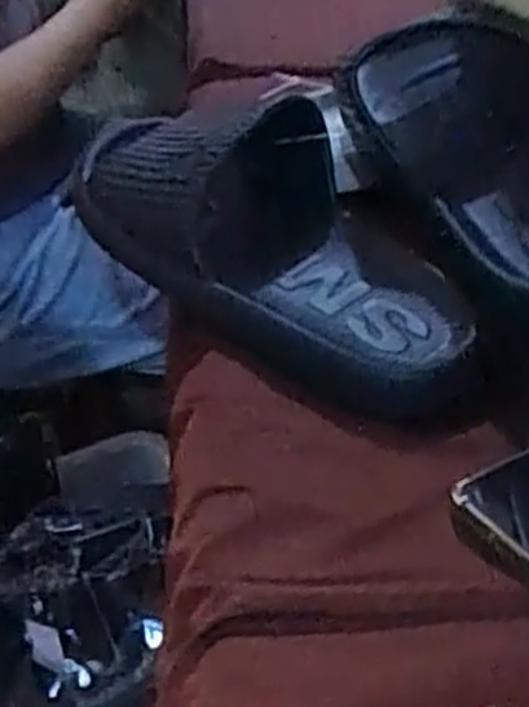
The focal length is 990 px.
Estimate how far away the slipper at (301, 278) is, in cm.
47.3
